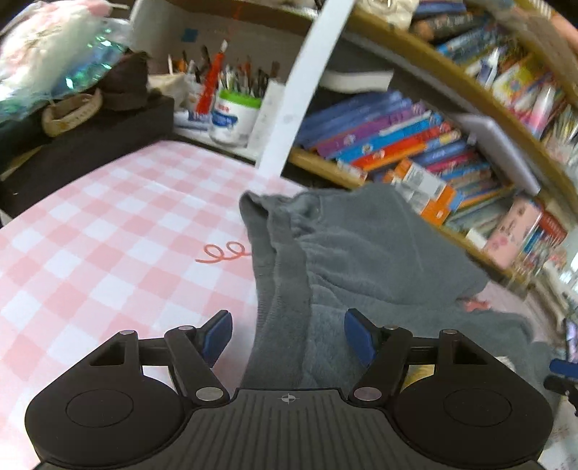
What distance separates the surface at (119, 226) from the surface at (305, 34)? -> 60.0 cm
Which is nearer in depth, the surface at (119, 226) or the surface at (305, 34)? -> the surface at (119, 226)
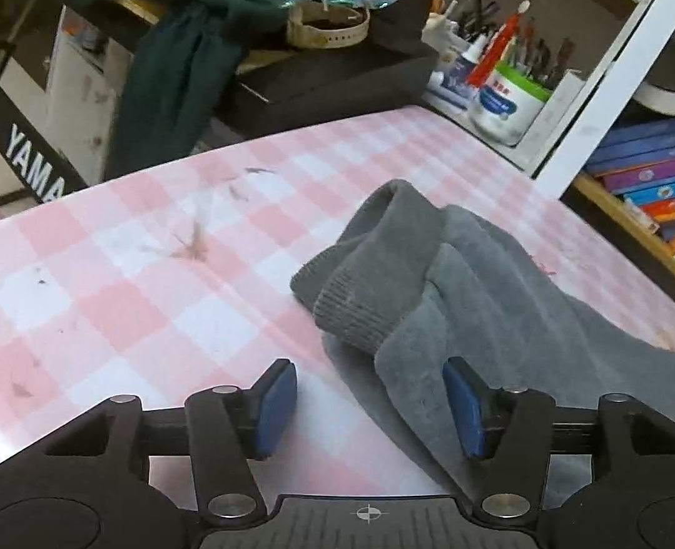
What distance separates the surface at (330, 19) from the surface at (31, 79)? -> 126.6 cm
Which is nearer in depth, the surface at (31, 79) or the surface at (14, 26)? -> the surface at (14, 26)
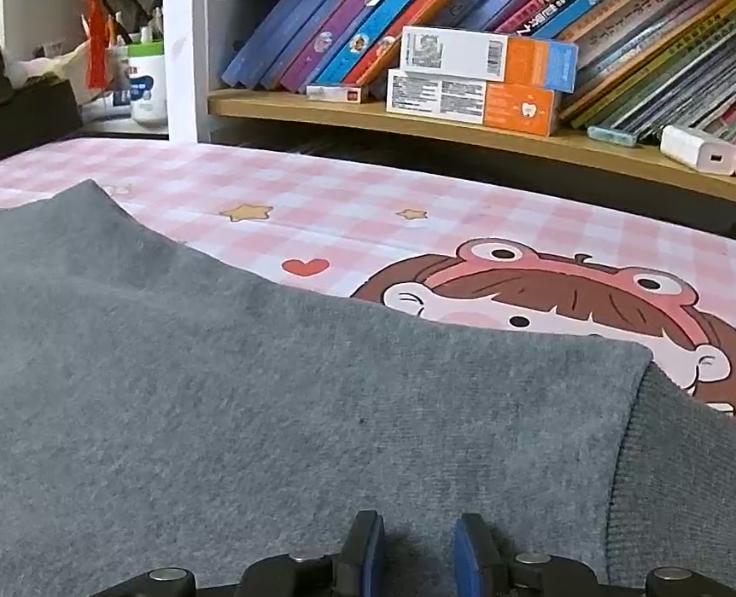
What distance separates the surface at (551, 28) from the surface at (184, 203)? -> 33.9 cm
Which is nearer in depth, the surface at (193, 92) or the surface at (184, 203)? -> the surface at (184, 203)
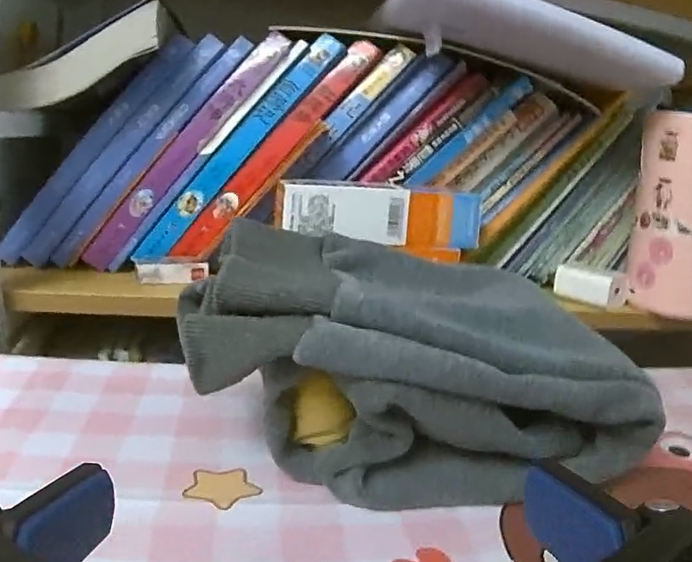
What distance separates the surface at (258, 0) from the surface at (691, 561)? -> 54.1 cm
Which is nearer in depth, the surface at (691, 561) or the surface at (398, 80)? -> the surface at (691, 561)
